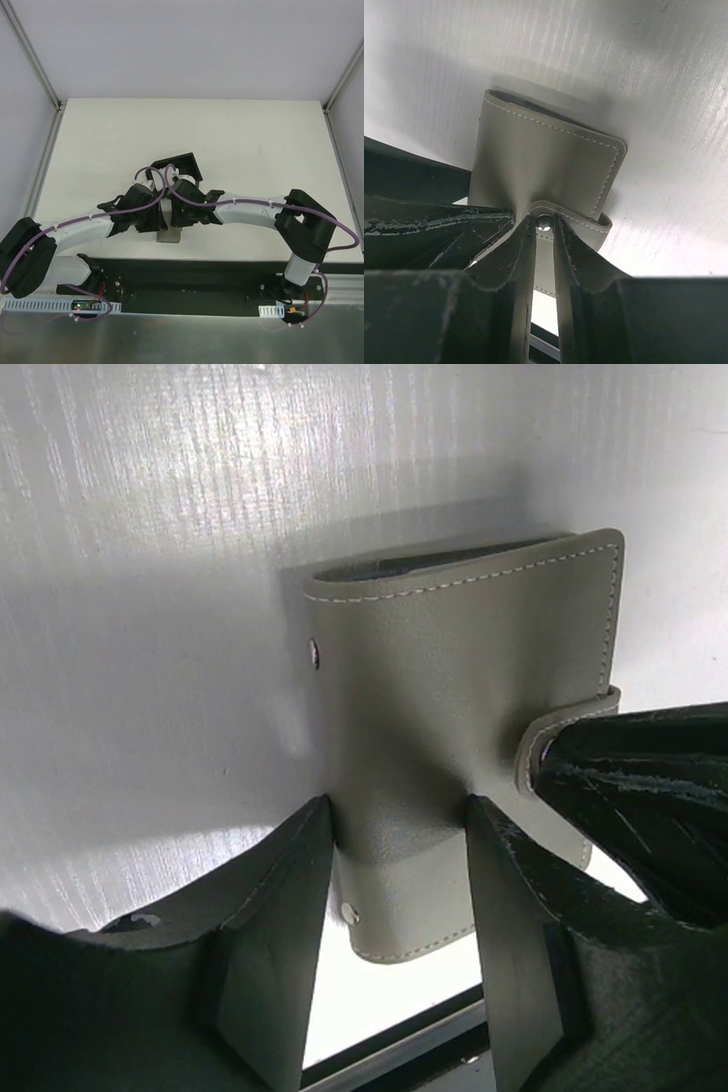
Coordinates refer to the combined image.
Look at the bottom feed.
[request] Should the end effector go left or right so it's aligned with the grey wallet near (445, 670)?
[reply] Right.
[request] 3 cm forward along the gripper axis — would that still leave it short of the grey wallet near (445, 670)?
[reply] Nope.
